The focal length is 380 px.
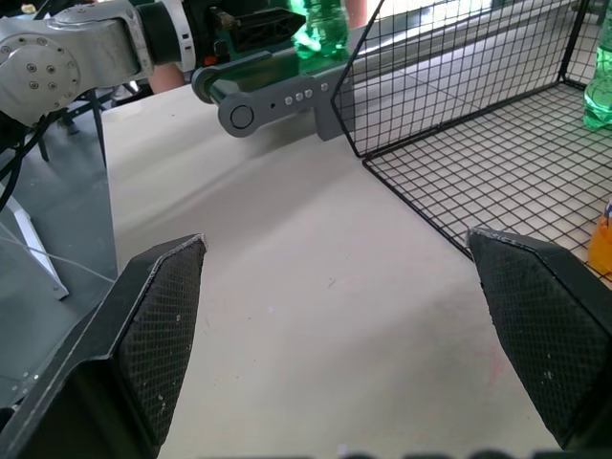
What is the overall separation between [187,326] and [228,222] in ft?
0.838

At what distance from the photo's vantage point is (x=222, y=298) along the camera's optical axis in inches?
10.56

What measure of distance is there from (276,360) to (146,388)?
16.9 centimetres

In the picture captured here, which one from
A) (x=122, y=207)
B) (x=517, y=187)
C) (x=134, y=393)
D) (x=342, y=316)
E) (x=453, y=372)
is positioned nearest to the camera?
(x=134, y=393)

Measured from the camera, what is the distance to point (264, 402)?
20.7 cm

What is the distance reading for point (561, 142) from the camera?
337 millimetres

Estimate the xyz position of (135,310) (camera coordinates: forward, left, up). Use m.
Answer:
(0.063, 0.028, -0.014)

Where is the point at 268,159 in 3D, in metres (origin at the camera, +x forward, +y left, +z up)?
(0.398, 0.034, 0.073)

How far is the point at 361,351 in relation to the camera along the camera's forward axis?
22.1 centimetres

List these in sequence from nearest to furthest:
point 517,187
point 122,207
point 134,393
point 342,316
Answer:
point 134,393 → point 342,316 → point 517,187 → point 122,207

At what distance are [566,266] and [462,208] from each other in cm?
23.8

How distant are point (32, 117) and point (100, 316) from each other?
0.979 feet

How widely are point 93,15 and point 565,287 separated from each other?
342mm

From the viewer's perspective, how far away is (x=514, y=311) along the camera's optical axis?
0.081 m

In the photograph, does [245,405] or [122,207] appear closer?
[245,405]

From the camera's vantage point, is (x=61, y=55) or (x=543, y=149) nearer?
(x=61, y=55)

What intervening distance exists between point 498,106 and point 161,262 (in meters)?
0.421

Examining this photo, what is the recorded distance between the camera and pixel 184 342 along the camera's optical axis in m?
0.080

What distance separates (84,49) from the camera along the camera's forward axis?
28.0 cm

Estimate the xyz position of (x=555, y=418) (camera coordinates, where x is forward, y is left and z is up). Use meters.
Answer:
(0.069, -0.047, -0.035)

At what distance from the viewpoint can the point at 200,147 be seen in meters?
0.446

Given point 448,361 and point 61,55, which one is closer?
point 448,361

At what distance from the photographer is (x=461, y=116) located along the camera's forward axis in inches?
15.31
